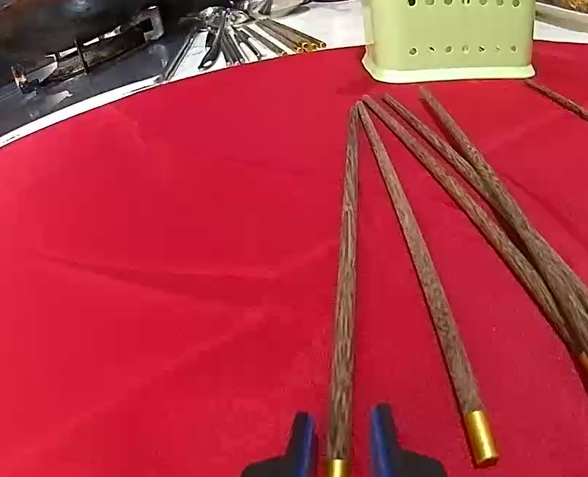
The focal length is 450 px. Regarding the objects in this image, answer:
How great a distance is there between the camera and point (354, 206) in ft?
0.679

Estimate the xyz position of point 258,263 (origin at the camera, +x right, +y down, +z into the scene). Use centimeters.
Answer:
(-1.5, 1.0, 19.0)

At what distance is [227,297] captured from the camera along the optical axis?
17.7 cm

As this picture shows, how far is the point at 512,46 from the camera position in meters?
0.314

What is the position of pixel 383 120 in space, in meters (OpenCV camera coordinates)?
(0.055, -0.076, 0.276)

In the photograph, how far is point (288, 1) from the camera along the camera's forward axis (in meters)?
0.647

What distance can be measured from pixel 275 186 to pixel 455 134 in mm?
105

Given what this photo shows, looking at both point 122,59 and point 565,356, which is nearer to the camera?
point 565,356

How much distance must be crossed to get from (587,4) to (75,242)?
72.5 cm

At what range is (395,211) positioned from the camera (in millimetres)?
203

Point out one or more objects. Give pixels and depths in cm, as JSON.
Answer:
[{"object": "red cloth", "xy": [118, 301], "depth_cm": 18.8}]

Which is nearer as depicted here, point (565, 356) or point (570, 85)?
point (565, 356)

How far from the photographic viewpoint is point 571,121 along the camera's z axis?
0.259 meters

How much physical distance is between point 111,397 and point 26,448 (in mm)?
43

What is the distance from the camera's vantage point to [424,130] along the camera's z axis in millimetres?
255

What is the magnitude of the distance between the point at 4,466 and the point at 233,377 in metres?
0.101

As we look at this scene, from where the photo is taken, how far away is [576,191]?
0.198m

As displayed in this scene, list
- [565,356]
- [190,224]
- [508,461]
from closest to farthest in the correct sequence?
[508,461] → [565,356] → [190,224]
